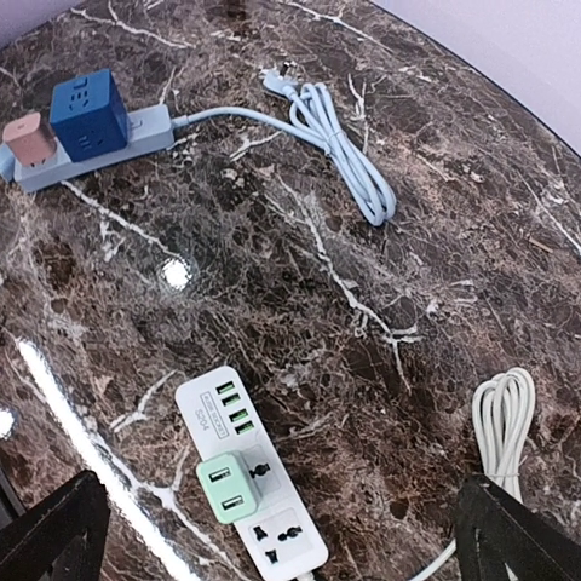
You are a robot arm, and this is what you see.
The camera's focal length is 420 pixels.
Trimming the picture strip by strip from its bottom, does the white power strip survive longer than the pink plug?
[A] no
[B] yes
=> A
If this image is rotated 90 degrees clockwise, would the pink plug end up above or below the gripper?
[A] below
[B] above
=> B
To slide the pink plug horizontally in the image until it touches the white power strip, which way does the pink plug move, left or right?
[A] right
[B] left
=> A
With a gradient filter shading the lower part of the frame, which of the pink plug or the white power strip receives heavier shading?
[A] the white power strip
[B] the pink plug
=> A
